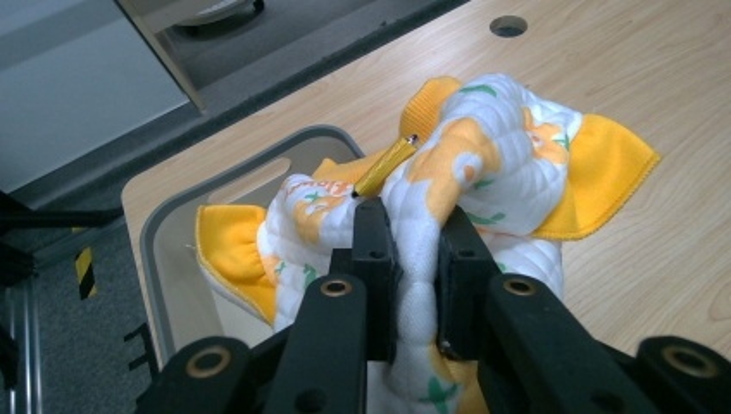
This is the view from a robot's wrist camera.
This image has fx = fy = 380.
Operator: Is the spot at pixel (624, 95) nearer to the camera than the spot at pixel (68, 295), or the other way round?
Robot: The spot at pixel (624, 95)
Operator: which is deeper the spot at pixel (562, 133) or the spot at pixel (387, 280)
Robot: The spot at pixel (562, 133)
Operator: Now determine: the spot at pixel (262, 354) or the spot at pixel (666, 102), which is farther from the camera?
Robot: The spot at pixel (666, 102)
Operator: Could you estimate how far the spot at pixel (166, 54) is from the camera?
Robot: Roughly 124.6 centimetres
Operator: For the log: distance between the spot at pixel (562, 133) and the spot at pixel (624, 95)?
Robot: Roughly 36.1 centimetres
